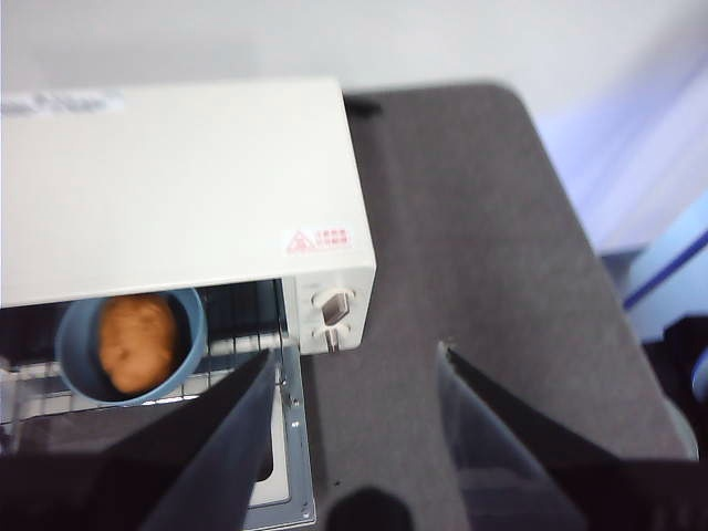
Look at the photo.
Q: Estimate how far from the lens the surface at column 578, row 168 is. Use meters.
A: Approximately 1.109 meters.
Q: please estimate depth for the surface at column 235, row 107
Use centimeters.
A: Approximately 45.0 centimeters.
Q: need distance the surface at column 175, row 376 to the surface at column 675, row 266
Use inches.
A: Approximately 41.2 inches.
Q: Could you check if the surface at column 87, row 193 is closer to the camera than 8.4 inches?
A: No.
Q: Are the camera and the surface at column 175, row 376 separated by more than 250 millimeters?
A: Yes.
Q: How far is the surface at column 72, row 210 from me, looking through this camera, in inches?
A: Approximately 15.0 inches.
